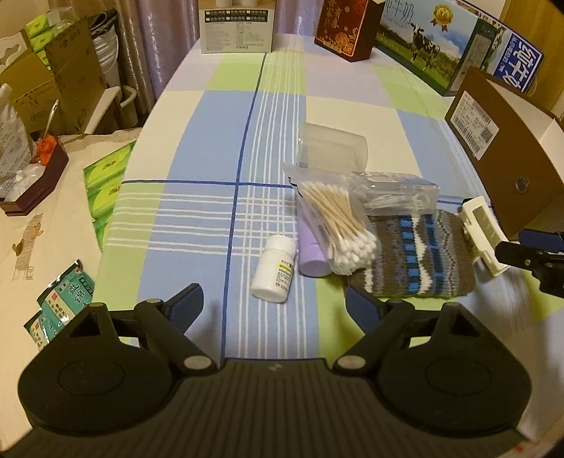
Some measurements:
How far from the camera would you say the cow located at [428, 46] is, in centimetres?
The camera is 38.0 cm from the cow located at [428, 46].
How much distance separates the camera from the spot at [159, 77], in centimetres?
Estimated at 124.7 cm.
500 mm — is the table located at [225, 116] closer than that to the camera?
Yep
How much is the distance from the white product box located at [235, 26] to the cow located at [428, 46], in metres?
Estimated: 0.384 m.
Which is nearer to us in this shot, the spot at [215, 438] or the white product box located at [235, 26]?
The spot at [215, 438] is nearer.
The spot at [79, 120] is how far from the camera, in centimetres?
Its depth is about 71.5 cm.
